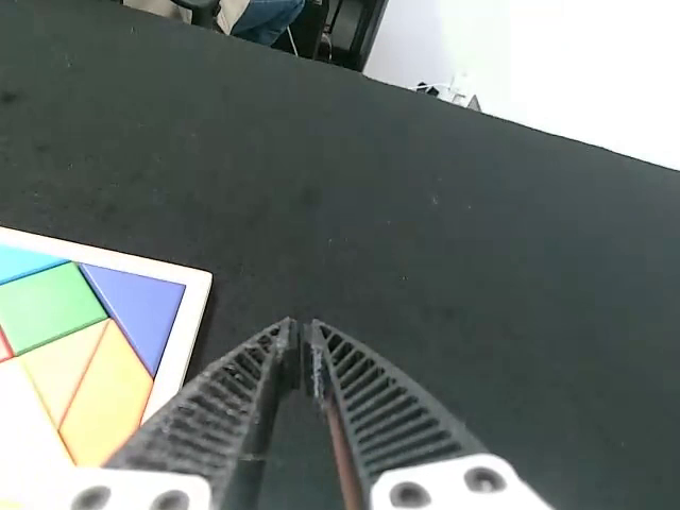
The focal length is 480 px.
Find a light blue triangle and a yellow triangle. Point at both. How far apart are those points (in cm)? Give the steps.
Light blue triangle: pixel (19, 262), depth: about 21.4 cm
Yellow triangle: pixel (55, 367), depth: about 19.0 cm
Gap in the image plane: about 5.0 cm
Depth gap = 21.4 - 19.0 = 2.4 cm
Total distance = sqrt(gap in the image plane^2 + depth gap^2) = sqrt(5.0^2 + 2.4^2) = 5.5 cm
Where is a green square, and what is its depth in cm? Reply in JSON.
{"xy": [46, 305], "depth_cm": 20.5}
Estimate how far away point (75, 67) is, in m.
0.31
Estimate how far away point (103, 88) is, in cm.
30.6
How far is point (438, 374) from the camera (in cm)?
23.6
